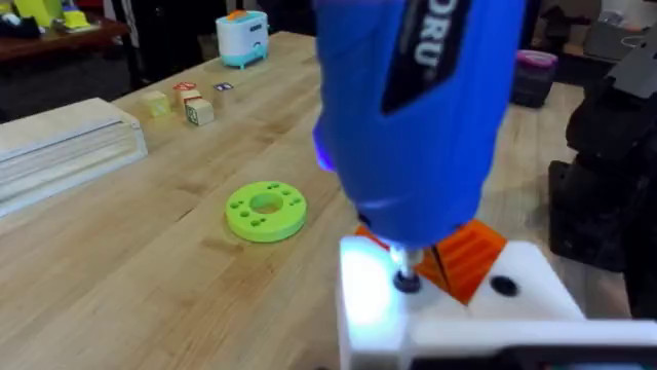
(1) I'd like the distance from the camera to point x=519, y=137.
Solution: approximately 61.2 centimetres
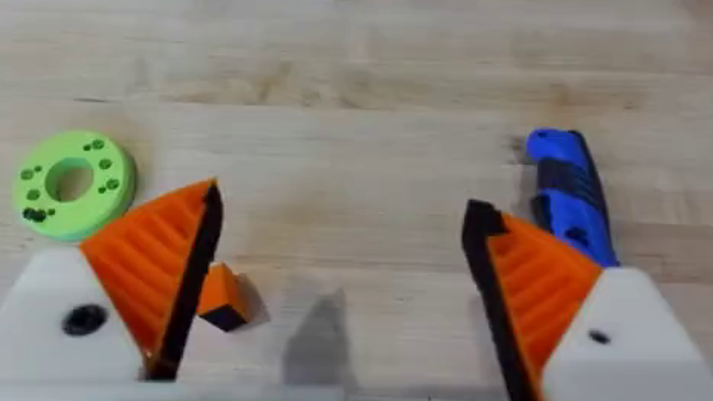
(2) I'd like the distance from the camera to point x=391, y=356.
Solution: approximately 40.3 centimetres
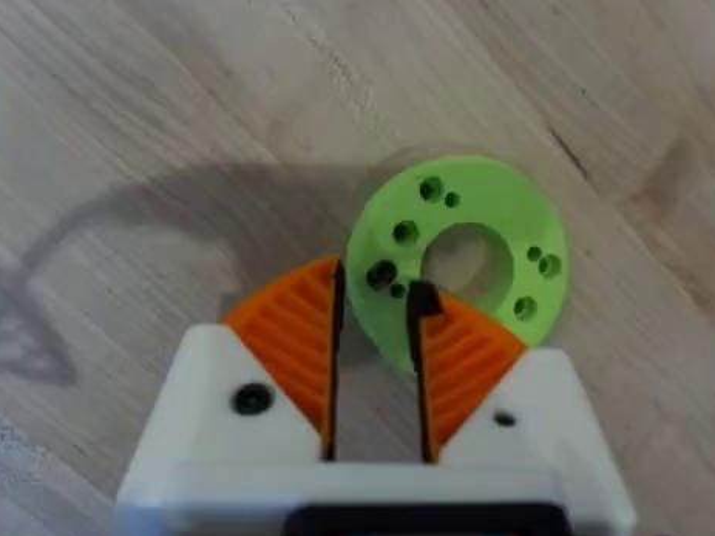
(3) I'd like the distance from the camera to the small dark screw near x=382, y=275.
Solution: approximately 20.3 centimetres
